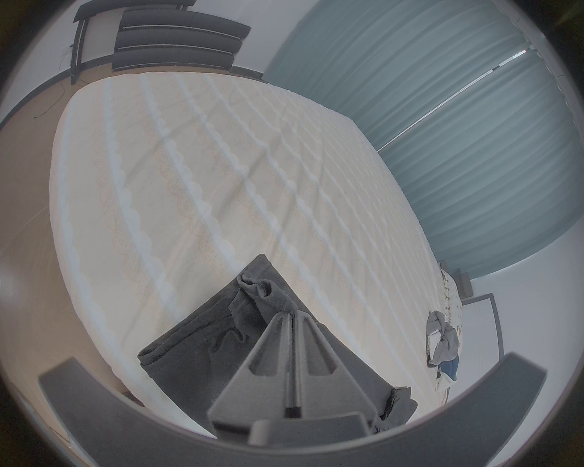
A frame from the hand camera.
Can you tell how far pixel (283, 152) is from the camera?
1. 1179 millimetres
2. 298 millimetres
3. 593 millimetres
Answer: 2
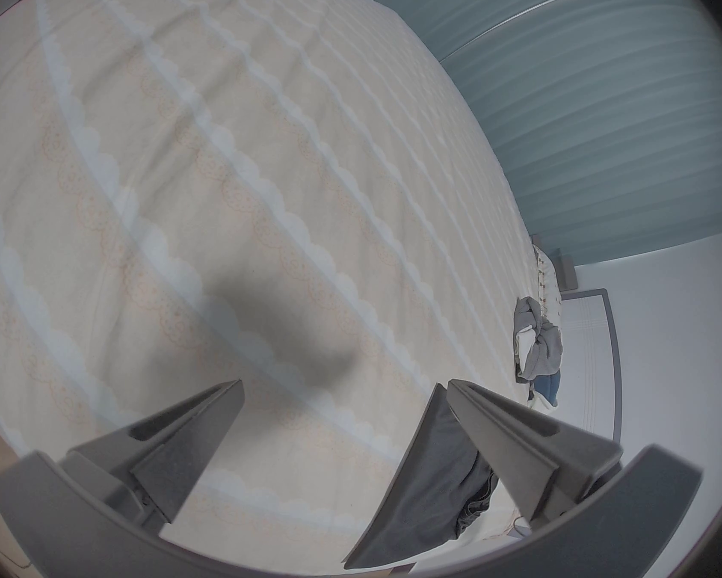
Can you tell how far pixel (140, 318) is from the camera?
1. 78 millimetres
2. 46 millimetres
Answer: 1
